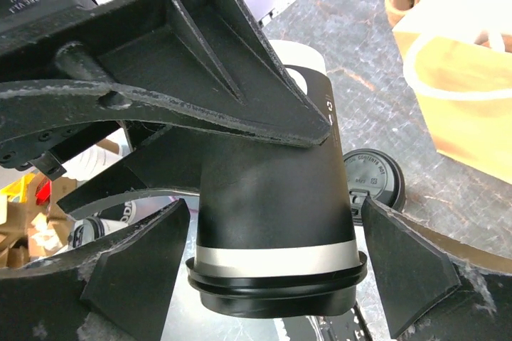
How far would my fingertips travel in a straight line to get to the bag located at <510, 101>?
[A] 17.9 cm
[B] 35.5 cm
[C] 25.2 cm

A

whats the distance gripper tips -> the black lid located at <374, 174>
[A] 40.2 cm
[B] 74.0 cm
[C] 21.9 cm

C

